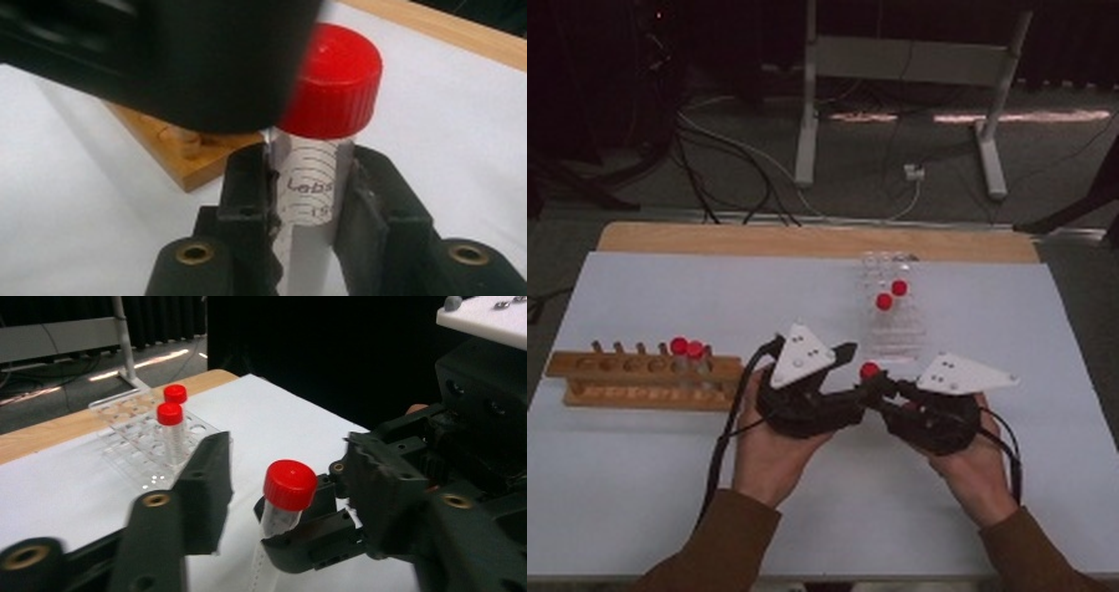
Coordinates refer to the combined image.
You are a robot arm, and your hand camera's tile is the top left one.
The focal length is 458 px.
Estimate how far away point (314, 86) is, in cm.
6.3
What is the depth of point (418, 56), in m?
0.420
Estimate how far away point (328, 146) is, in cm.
7.1
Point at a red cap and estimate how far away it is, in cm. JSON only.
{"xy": [330, 83], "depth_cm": 6.3}
